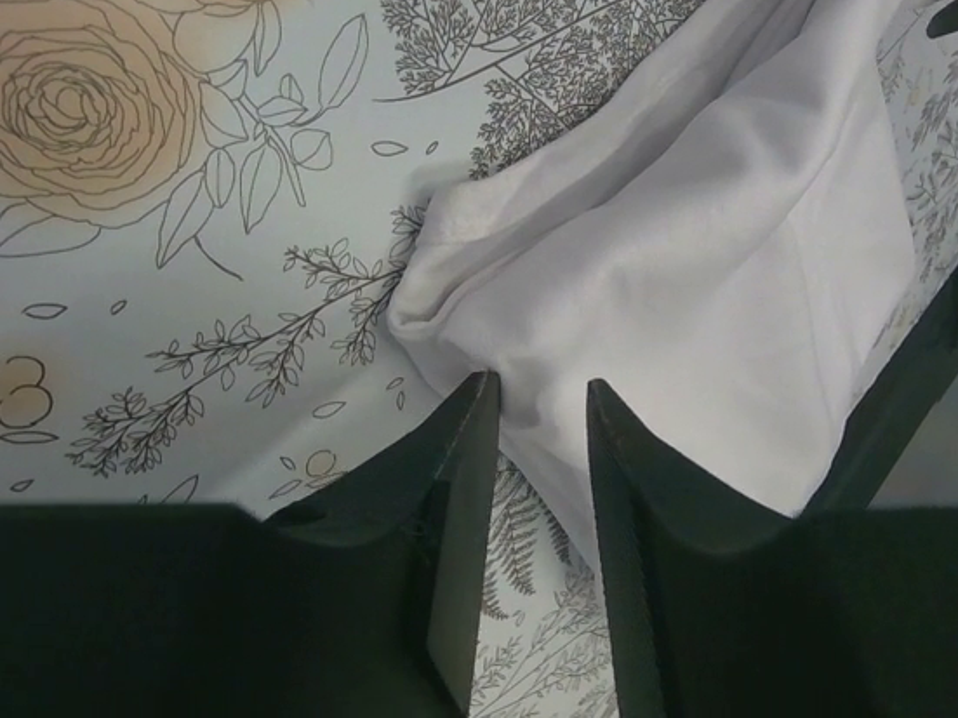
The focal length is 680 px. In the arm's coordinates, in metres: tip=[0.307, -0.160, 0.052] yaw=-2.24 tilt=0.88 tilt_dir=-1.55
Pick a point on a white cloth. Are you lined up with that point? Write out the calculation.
White cloth: pixel (701, 249)
Spot straight below the gripper: (515, 378)
Offset right in the image ≈ 0.047 m
Offset up in the image ≈ 0.024 m
Image right, in the arm's axes = (cos(yaw), sin(yaw)) = (cos(-2.24), sin(-2.24)) = (-0.620, -0.784)
Image up, in the arm's axes = (-sin(yaw), cos(yaw)) = (0.784, -0.620)
Move = offset right · image right + offset up · image up = 0.047 · (-0.620, -0.784) + 0.024 · (0.784, -0.620) = (-0.010, -0.052) m
New position = tip + move = (0.307, -0.160) + (-0.010, -0.052) = (0.297, -0.212) m
Distance to move = √((-0.010)² + (-0.052)²) = 0.053 m
Lined up (within 0.02 m)? 0.053 ≥ 0.02, so no
